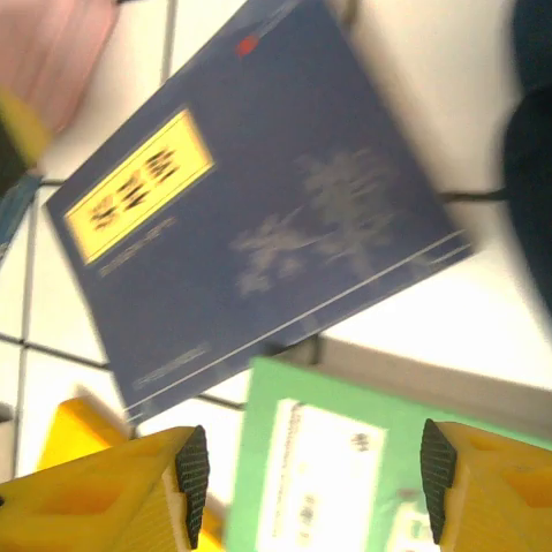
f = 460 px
How far laterally do the gripper fingers have to travel to be aligned with the green book near (327, 460)? Reply in plain English. That's 0.7 cm to the right.
Side of the yellow label near (138, 187) with respect to the end effector: left or right? Reply in plain English. Left!
What's the camera depth reading for the yellow label near (138, 187)? Reply in plain English. It's 22.6 cm away.
Looking through the gripper camera, what's the vertical distance between the gripper's aim line and the yellow label near (138, 187)? Reply in plain English. The yellow label near (138, 187) is 1.3 cm up.
How big a vertical shift, in the gripper frame, aims the gripper at the green book near (327, 460)? Reply in plain English. 7.2 cm down in the tool frame.
